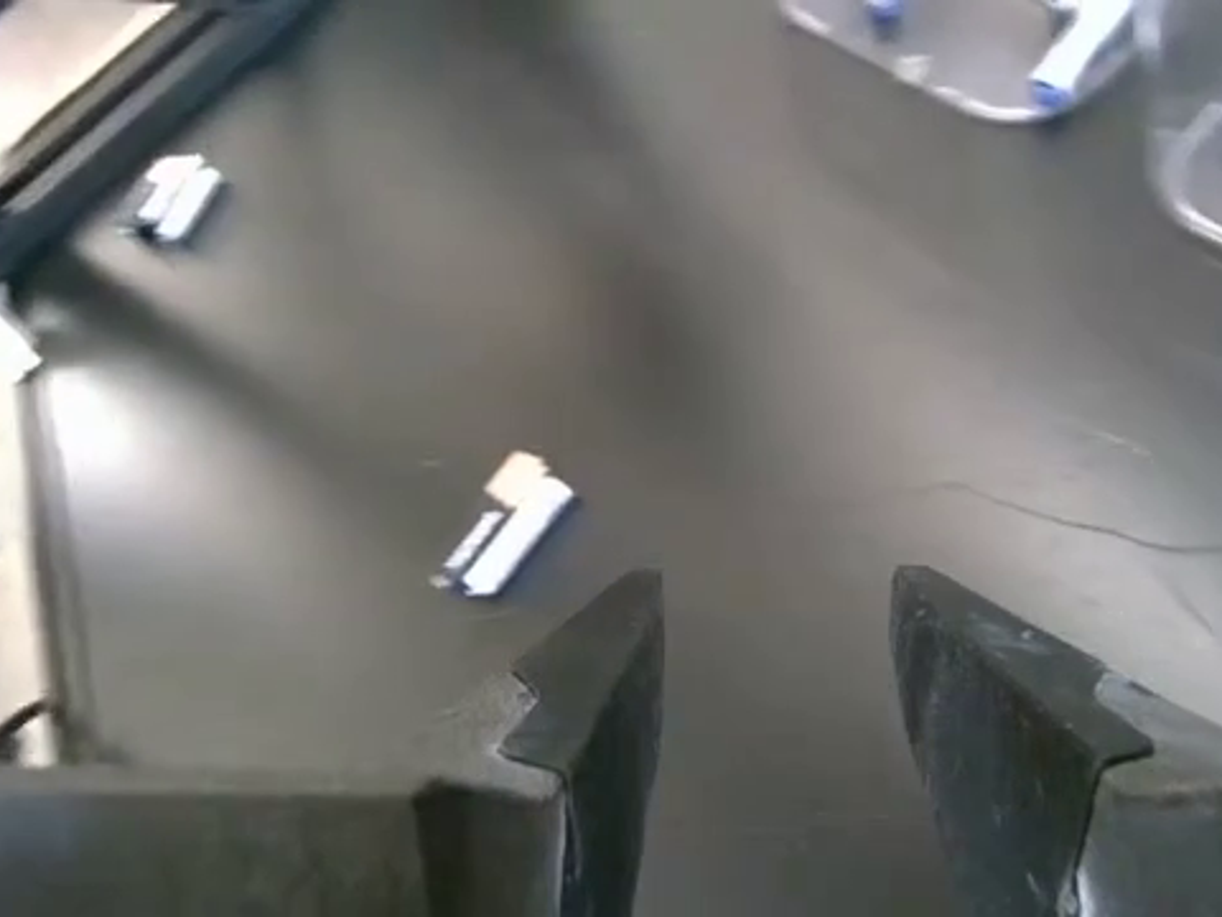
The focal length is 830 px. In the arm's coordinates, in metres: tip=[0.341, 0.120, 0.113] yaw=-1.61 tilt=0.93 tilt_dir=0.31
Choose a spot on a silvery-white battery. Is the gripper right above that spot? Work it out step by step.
Silvery-white battery: pixel (528, 495)
Where the gripper would land: (927, 742)
Gap right in the picture ≈ -0.111 m
Gap up in the picture ≈ 0.081 m
Picture right, in the arm's axes = (cos(yaw), sin(yaw)) = (cos(-1.61), sin(-1.61)) = (-0.039, -0.999)
Picture up, in the arm's axes = (-sin(yaw), cos(yaw)) = (0.999, -0.039)
Move = gap right × picture right + gap up × picture up = -0.111 × (-0.039, -0.999) + 0.081 × (0.999, -0.039) = (0.085, 0.108) m
Goal = tip + move = (0.341, 0.120) + (0.085, 0.108) = (0.426, 0.228) m
Length of the move = √(0.085² + 0.108²) = 0.137 m
Lined up (within 0.02 m)? 0.137 ≥ 0.02, so no
